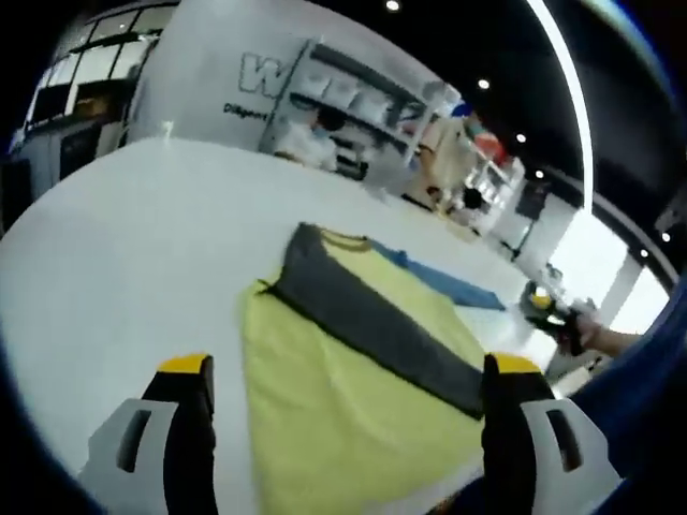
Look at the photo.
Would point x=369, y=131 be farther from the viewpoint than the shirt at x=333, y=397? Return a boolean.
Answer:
True
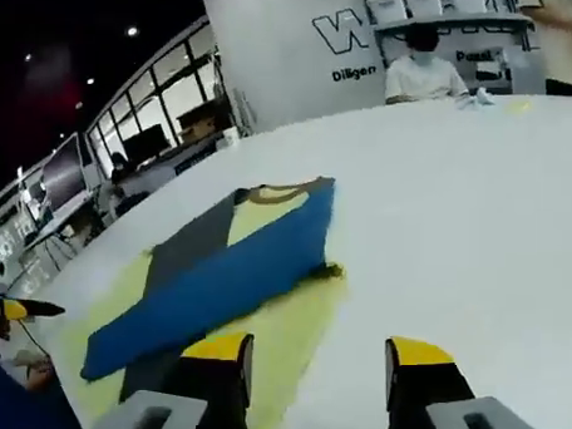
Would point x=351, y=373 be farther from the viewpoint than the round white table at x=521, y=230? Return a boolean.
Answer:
False
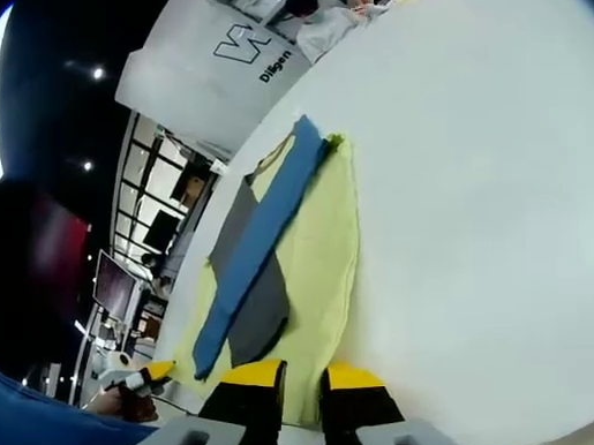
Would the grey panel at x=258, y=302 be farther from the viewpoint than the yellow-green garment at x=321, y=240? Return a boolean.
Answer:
True
